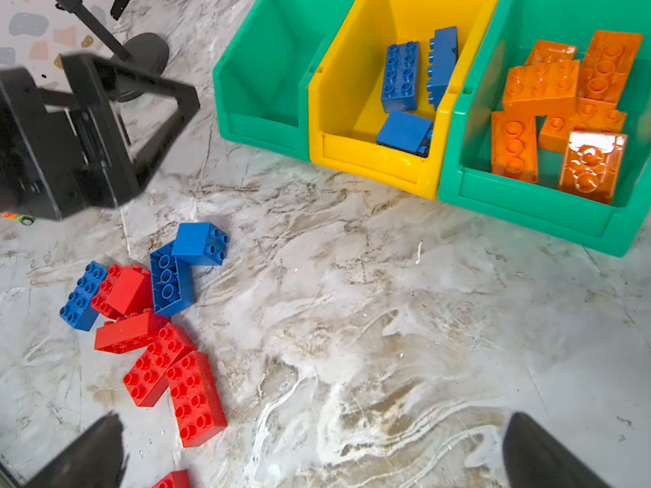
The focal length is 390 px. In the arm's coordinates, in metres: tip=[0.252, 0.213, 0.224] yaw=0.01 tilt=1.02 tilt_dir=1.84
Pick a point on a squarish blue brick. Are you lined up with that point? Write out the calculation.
Squarish blue brick: at (405, 132)
Where the gripper would land, going straight down: (432, 444)
Gap right in the image ~ 0.013 m, after correcting for the viewing angle (in raw pixels, the point is left of the landing spot)
Gap up in the image ~ 0.214 m
Image right, in the arm's axes = (cos(yaw), sin(yaw)) = (cos(0.01), sin(0.01)) = (1.000, 0.010)
Image up, in the arm's axes = (-sin(yaw), cos(yaw)) = (-0.010, 1.000)
Move = gap right * image right + gap up * image up = 0.013 * (1.000, 0.010) + 0.214 * (-0.010, 1.000) = (0.011, 0.214) m
New position = tip + move = (0.252, 0.213) + (0.011, 0.214) = (0.263, 0.427) m
Distance to move = sqrt(0.011**2 + 0.214**2) = 0.214 m
Lined up (within 0.02 m)? 0.214 >= 0.02, so no
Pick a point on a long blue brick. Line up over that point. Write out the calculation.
Long blue brick: at (401, 75)
Where the gripper would land, going straight down: (432, 444)
Gap right in the image ~ 0.015 m, after correcting for the viewing angle (in raw pixels, the point is left of the landing spot)
Gap up in the image ~ 0.287 m
Image right, in the arm's axes = (cos(yaw), sin(yaw)) = (cos(0.01), sin(0.01)) = (1.000, 0.010)
Image up, in the arm's axes = (-sin(yaw), cos(yaw)) = (-0.010, 1.000)
Move = gap right * image right + gap up * image up = 0.015 * (1.000, 0.010) + 0.287 * (-0.010, 1.000) = (0.012, 0.287) m
New position = tip + move = (0.252, 0.213) + (0.012, 0.287) = (0.264, 0.500) m
Distance to move = sqrt(0.012**2 + 0.287**2) = 0.287 m
Lined up to begin with (within 0.02 m)? 0.287 >= 0.02, so no
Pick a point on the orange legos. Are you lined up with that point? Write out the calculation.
Orange legos: at (548, 93)
Where the gripper would land, going straight down: (432, 444)
Gap right in the image ~ 0.118 m
Gap up in the image ~ 0.212 m
Image right, in the arm's axes = (cos(yaw), sin(yaw)) = (cos(0.01), sin(0.01)) = (1.000, 0.010)
Image up, in the arm's axes = (-sin(yaw), cos(yaw)) = (-0.010, 1.000)
Move = gap right * image right + gap up * image up = 0.118 * (1.000, 0.010) + 0.212 * (-0.010, 1.000) = (0.116, 0.213) m
New position = tip + move = (0.252, 0.213) + (0.116, 0.213) = (0.368, 0.426) m
Distance to move = sqrt(0.116**2 + 0.213**2) = 0.243 m
Lined up (within 0.02 m)? 0.243 >= 0.02, so no
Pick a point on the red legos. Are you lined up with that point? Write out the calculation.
Red legos: at (160, 365)
Where the gripper would land, going straight down: (432, 444)
Gap right in the image ~ -0.225 m
Gap up in the image ~ 0.056 m
Image right, in the arm's axes = (cos(yaw), sin(yaw)) = (cos(0.01), sin(0.01)) = (1.000, 0.010)
Image up, in the arm's axes = (-sin(yaw), cos(yaw)) = (-0.010, 1.000)
Move = gap right * image right + gap up * image up = -0.225 * (1.000, 0.010) + 0.056 * (-0.010, 1.000) = (-0.226, 0.054) m
New position = tip + move = (0.252, 0.213) + (-0.226, 0.054) = (0.026, 0.267) m
Distance to move = sqrt((-0.226)**2 + 0.054**2) = 0.232 m
Lined up (within 0.02 m)? 0.232 >= 0.02, so no
